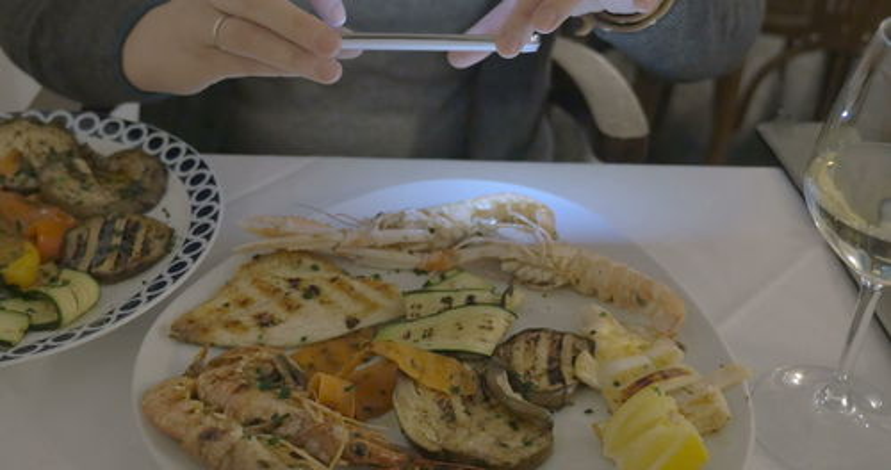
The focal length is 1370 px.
The estimated length of the prawn seen at x=542, y=275 is 196 millimetres.
The vector from the grilled eggplant slice seen at x=104, y=184 to the grilled vegetable seen at x=453, y=330 has a length of 229 millimetres.
